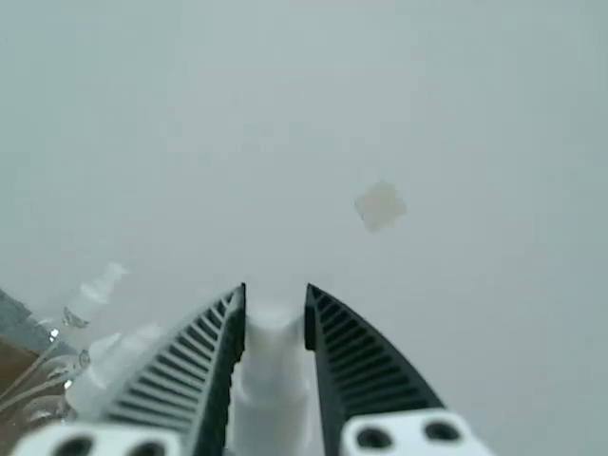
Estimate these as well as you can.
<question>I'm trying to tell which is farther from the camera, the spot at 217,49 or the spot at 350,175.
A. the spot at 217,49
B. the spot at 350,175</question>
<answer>B</answer>
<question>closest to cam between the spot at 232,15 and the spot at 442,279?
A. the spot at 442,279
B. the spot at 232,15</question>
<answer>B</answer>
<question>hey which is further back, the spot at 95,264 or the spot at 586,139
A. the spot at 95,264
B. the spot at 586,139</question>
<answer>B</answer>
